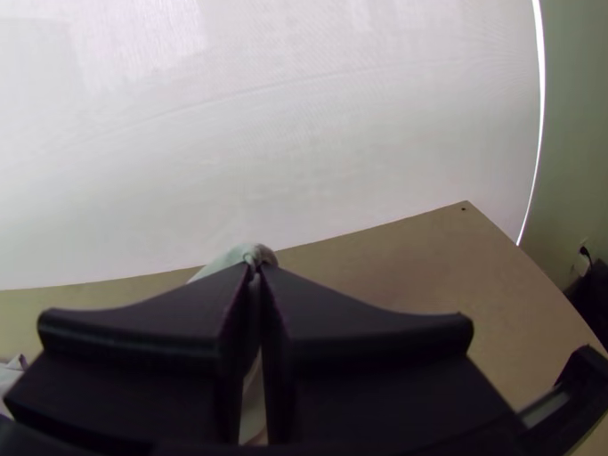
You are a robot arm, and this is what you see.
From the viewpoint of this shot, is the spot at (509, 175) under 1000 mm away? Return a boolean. True
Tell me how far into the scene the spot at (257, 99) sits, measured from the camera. The depth is 336 mm.
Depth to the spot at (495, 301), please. Looks like 272 mm.
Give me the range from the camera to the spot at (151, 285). Maybe 374 mm.
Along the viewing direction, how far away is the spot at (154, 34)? It's about 266 mm away.
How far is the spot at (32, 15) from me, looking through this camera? Depth: 196 mm.
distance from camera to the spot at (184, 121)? 329 mm or so.
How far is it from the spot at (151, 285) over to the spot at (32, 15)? About 413 mm.
